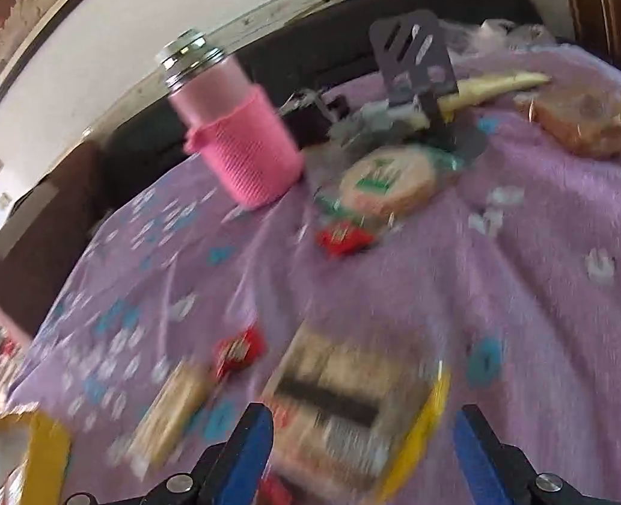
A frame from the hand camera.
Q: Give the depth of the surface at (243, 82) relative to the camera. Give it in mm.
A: 308 millimetres
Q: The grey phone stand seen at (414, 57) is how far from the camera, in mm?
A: 263 millimetres
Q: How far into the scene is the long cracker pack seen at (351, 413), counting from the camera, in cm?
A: 14.8 centimetres
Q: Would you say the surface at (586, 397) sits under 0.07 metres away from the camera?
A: Nope
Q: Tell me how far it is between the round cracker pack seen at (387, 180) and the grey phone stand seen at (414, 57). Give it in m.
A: 0.109 metres
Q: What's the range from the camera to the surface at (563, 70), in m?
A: 0.308 metres
